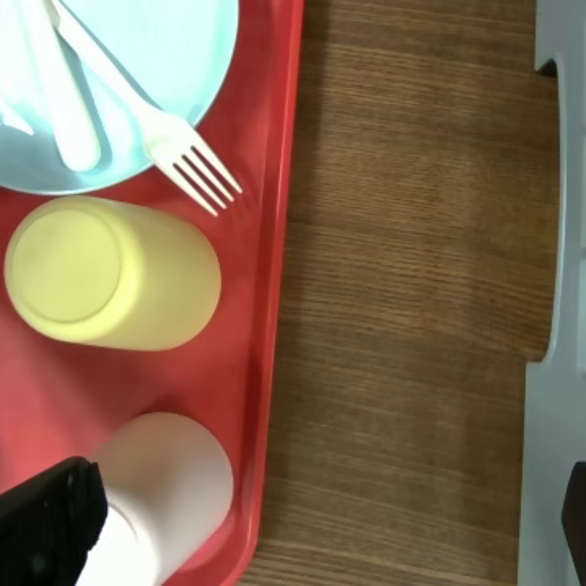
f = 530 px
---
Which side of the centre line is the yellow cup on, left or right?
left

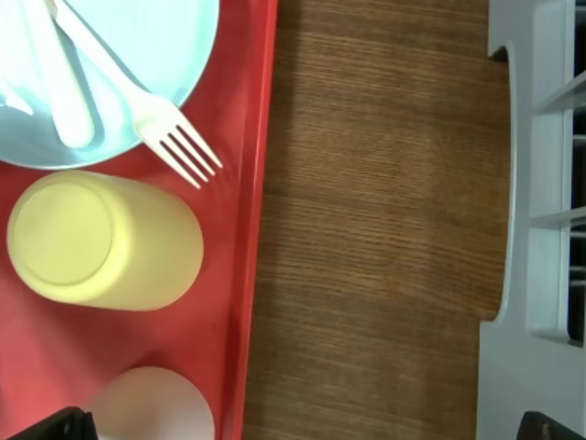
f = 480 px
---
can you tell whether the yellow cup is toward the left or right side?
left

